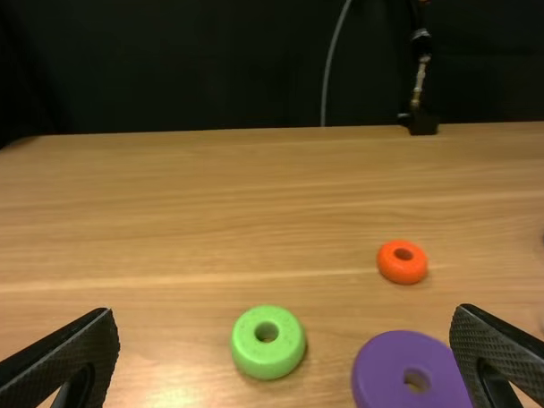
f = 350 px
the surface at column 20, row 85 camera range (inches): 25
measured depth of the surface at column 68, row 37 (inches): 24
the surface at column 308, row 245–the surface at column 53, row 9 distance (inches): 23
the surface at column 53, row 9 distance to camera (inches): 23
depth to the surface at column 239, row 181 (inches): 18
